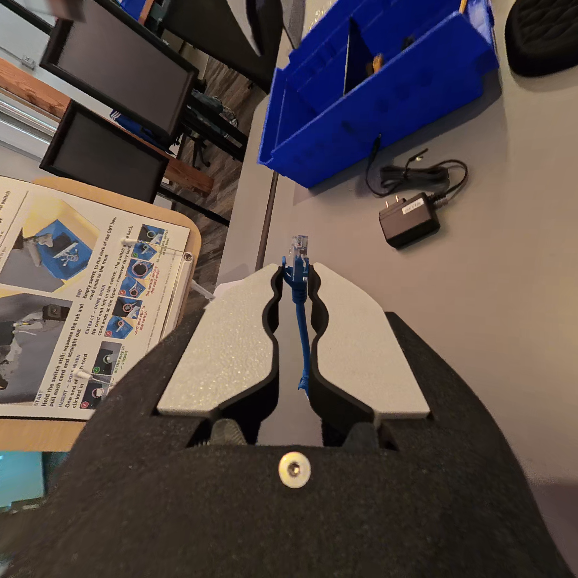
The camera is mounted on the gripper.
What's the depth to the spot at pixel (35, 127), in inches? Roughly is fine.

141 in

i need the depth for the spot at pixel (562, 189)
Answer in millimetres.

209 mm

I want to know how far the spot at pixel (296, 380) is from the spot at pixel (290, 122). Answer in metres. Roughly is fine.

0.43 m

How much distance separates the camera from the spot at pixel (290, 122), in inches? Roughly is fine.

18 in

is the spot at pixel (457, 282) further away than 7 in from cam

Yes

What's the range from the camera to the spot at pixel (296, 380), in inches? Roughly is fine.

14 in

